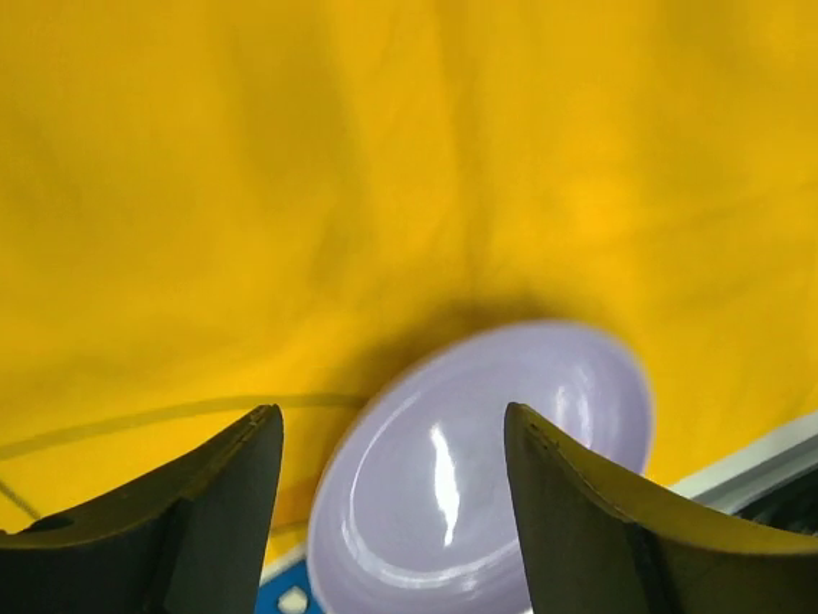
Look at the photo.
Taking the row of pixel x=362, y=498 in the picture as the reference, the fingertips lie above it.
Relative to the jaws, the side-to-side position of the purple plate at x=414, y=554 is 1.3 centimetres to the right.
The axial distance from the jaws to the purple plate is 3.0 centimetres.
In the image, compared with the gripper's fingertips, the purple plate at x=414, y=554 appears lower.
